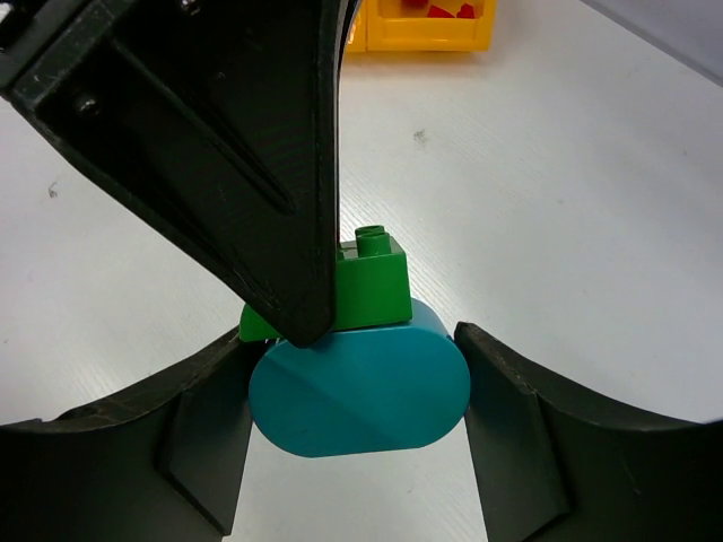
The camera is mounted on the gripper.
| camera range gap the surface at (327, 393) over the surface at (191, 92) (centimetres) | 3.5 |
| camera range gap the surface at (360, 147) over the surface at (270, 207) (centimetres) | 32.1 |
| camera range gap the surface at (438, 24) over the surface at (320, 246) (centimetres) | 31.1 |
| the surface at (496, 357) camera range (centimetres) | 10.7 |
